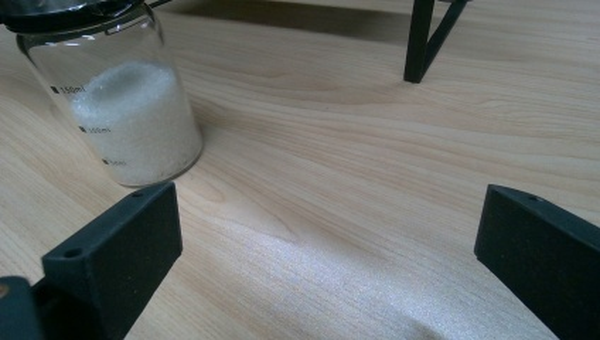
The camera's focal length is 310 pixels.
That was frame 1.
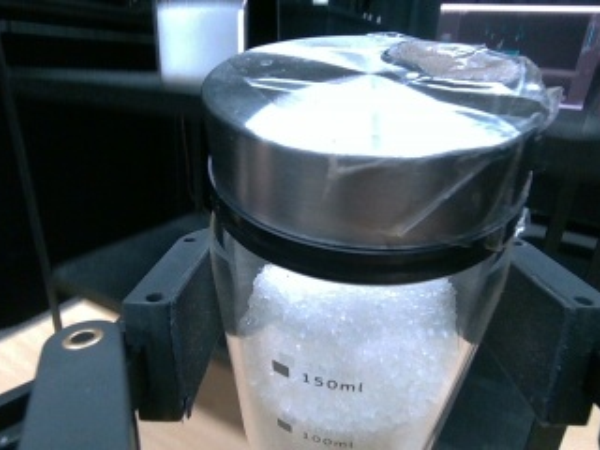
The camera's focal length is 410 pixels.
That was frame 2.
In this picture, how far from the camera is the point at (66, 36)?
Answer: 121.2 cm
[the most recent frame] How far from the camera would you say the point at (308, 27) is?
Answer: 174.6 cm
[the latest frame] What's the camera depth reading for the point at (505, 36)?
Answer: 186.7 cm
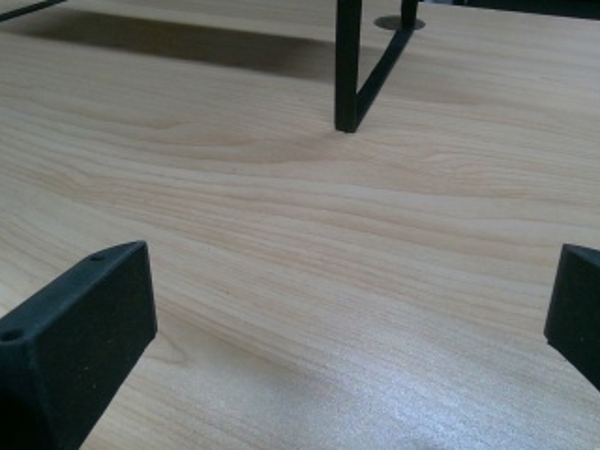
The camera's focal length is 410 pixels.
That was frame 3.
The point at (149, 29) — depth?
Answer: 50.0 cm
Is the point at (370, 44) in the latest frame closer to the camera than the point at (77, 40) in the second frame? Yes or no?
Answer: Yes
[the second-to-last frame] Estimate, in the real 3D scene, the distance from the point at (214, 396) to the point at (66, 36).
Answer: 123.3 cm
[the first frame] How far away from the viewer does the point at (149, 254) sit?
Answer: 7.6 cm
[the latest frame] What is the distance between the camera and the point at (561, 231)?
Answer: 22.9 cm
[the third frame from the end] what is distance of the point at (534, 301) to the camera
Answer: 7.5 cm
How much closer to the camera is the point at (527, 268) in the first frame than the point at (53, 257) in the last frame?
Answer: 14.4 cm
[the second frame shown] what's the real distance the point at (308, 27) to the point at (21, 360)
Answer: 166.8 cm
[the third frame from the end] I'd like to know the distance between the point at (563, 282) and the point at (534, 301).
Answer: 1.0 cm
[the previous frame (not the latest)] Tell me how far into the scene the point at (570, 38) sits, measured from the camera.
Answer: 175.3 cm
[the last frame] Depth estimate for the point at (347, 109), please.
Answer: 31.7 cm
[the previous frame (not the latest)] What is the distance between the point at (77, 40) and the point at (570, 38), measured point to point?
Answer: 195.7 cm
